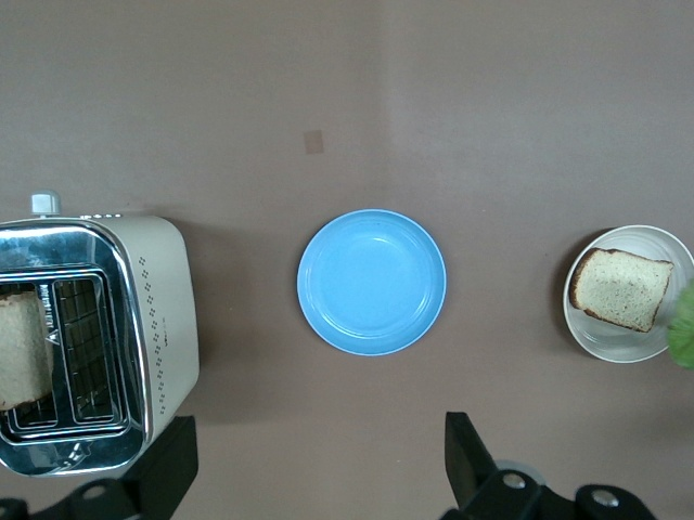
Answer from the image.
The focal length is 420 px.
Is the blue plate near column 372, row 282 less than 80 centimetres from where the fingers end?
(a) Yes (b) No
-> a
Is the toaster near column 156, row 326 less than 60 centimetres from where the fingers end?
(a) Yes (b) No
-> a
